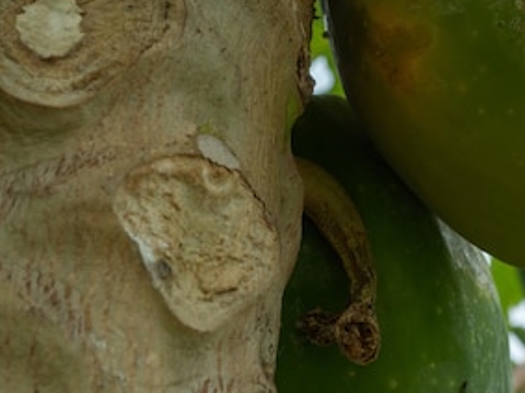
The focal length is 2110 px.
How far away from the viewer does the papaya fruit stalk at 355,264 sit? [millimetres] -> 794
